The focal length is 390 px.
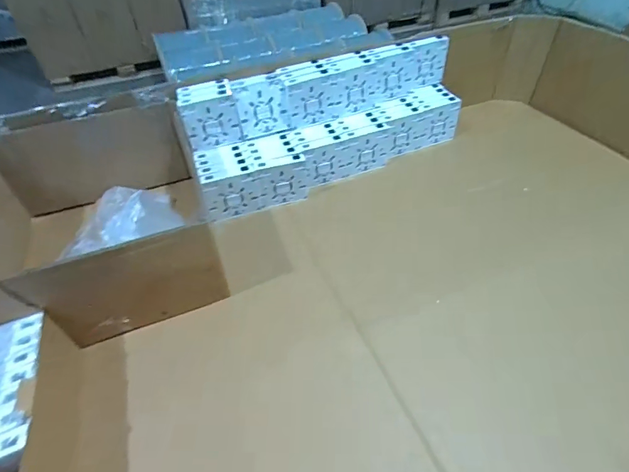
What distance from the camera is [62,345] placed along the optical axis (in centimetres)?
44.8

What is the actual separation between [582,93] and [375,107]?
431mm

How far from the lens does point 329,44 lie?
8.472ft

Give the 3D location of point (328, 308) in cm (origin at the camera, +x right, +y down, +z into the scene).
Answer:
(2.0, 10.1, 54.0)

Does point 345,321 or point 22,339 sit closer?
point 22,339

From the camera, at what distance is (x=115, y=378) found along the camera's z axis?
1.586ft

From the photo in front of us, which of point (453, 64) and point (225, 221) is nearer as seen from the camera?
point (225, 221)

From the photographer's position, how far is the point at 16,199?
2.074 ft

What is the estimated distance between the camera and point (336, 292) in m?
0.555

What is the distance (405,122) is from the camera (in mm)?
735

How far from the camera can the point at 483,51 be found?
2.754 ft

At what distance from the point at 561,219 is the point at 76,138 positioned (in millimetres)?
811

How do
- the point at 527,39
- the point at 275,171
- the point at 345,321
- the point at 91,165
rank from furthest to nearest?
1. the point at 527,39
2. the point at 91,165
3. the point at 275,171
4. the point at 345,321

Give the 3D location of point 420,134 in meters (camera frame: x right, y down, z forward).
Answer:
(0.212, -0.203, 0.773)

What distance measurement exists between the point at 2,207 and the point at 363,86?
24.16 inches

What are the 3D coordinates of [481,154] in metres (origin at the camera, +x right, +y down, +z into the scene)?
(0.326, -0.158, 0.752)

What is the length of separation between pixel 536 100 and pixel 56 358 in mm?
1015

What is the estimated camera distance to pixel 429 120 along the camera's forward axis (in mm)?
760

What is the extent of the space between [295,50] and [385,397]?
2530 millimetres

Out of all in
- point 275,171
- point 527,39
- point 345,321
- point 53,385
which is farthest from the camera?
point 527,39

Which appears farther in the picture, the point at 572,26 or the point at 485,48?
the point at 485,48

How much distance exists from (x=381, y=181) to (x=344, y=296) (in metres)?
0.271

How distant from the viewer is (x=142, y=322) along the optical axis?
0.517 metres
